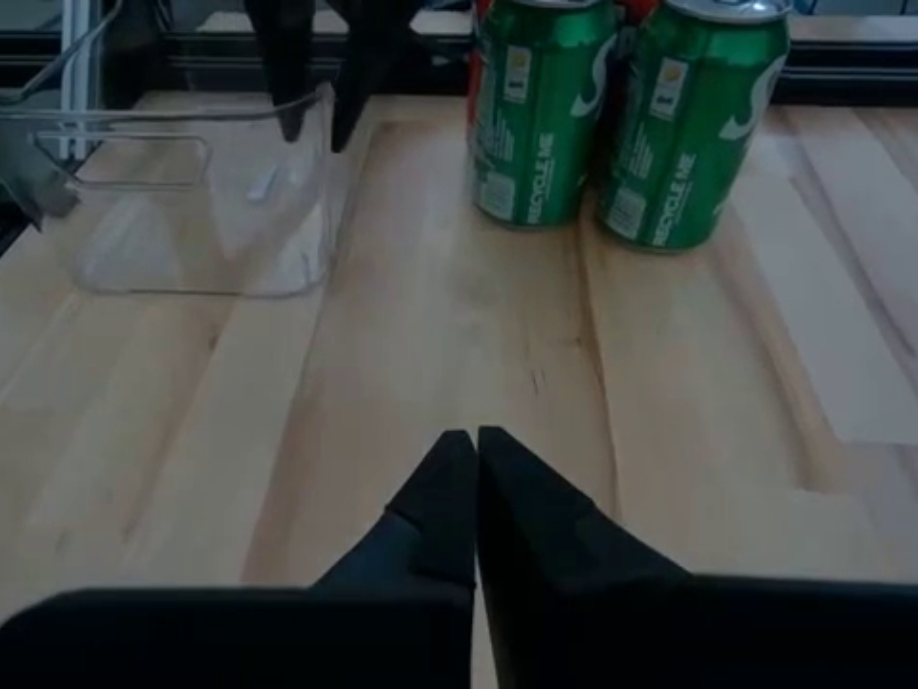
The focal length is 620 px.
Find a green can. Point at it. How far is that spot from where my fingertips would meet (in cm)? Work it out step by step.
Where the fingertips would meet: pixel (457, 453), depth ≈ 10.9 cm
Green can: pixel (708, 58), depth ≈ 26.1 cm
Forward = object depth − fingertip depth = 26.1 − 10.9 = 15.2 cm
Right of the fingertips ≈ 12.1 cm
Down from the fingertips ≈ -14.1 cm
Total distance = √(forward² + right² + down²) = √(15.2² + 12.1² + (-14.1)²) = 24.0 cm
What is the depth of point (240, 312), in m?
0.32
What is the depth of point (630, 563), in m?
0.06
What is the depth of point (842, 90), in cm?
44.7
